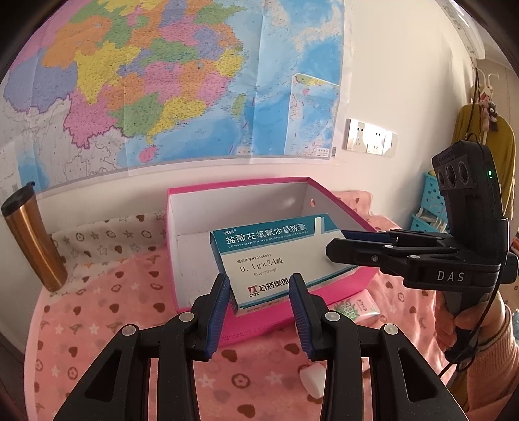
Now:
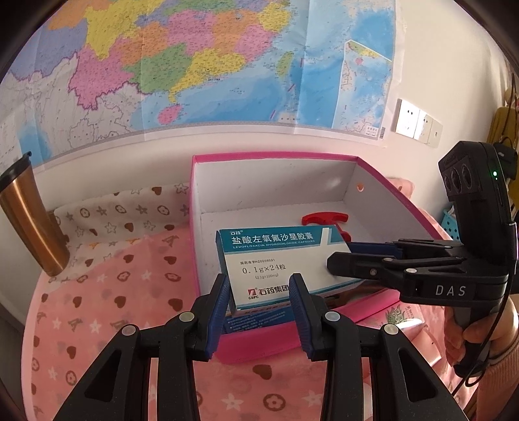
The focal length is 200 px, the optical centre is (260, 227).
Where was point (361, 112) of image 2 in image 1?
[311, 137]
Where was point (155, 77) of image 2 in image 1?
[135, 123]
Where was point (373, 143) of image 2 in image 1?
[324, 163]
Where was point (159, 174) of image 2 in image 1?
[141, 205]
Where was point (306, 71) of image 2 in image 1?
[257, 108]
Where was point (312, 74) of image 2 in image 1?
[263, 111]
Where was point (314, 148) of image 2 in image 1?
[270, 174]
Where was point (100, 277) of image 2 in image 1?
[96, 289]
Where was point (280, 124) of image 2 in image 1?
[237, 157]
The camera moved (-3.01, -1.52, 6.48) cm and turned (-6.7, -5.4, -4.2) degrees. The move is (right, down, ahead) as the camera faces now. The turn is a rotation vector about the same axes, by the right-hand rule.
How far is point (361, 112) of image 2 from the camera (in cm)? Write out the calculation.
Match in image 1: (311, 137)
Lens distortion: too large to triangulate
Depth by eye ≈ 30.3 cm
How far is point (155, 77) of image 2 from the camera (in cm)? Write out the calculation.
Match in image 1: (135, 123)
Lens distortion: too large to triangulate
Depth by eye ≈ 19.3 cm
